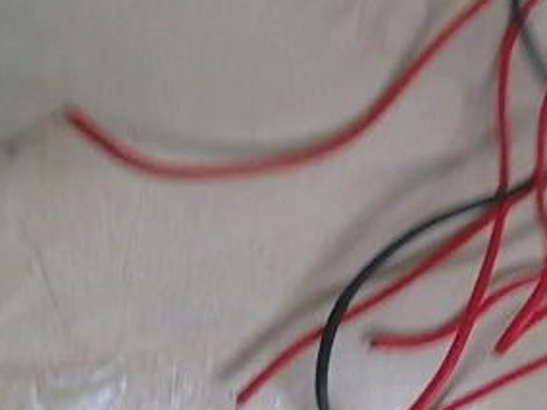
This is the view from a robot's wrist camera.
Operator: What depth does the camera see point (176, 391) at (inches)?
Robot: 7.6 in.
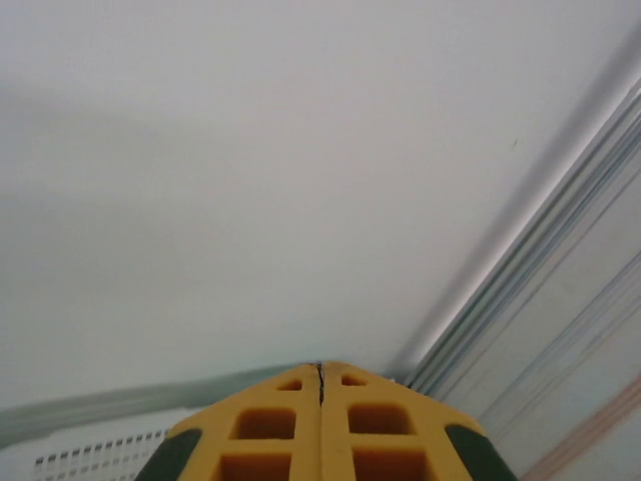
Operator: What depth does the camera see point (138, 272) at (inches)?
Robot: 16.2 in.
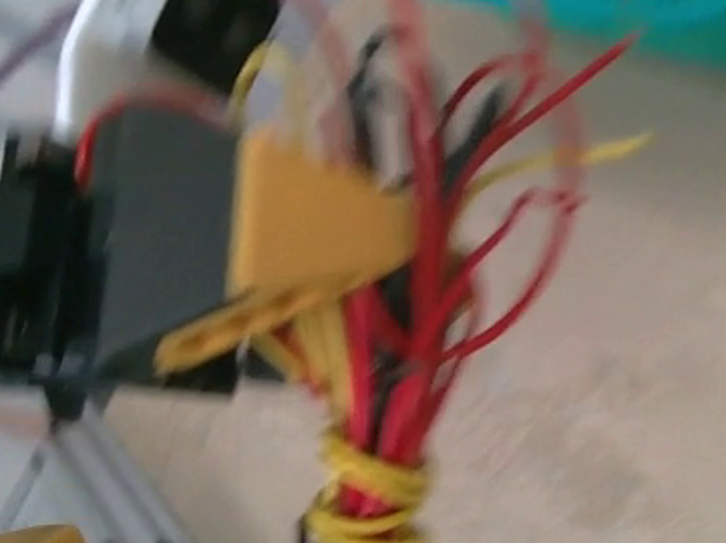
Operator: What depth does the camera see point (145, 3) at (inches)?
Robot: 8.7 in.
